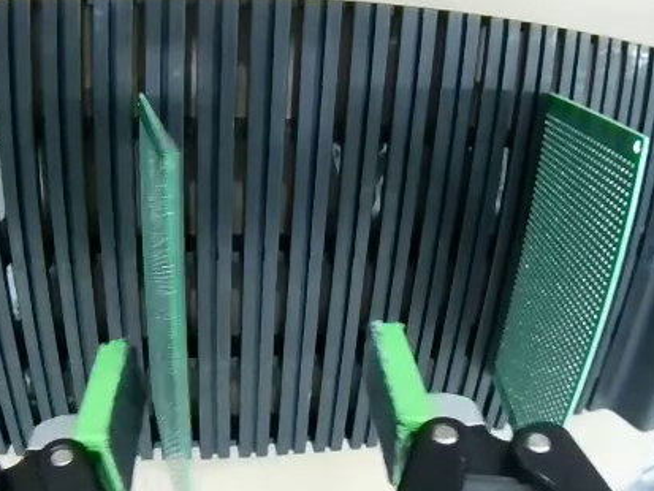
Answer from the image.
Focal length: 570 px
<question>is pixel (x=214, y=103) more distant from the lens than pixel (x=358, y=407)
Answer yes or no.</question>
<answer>No</answer>
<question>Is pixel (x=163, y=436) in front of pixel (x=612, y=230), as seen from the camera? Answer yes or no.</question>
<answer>No</answer>
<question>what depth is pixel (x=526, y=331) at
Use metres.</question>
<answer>Roughly 0.203m</answer>
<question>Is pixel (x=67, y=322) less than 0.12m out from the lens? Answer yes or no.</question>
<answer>No</answer>
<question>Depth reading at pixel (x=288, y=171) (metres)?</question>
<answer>Roughly 0.187m</answer>
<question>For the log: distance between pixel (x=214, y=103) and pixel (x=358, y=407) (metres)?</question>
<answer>Roughly 0.132m</answer>
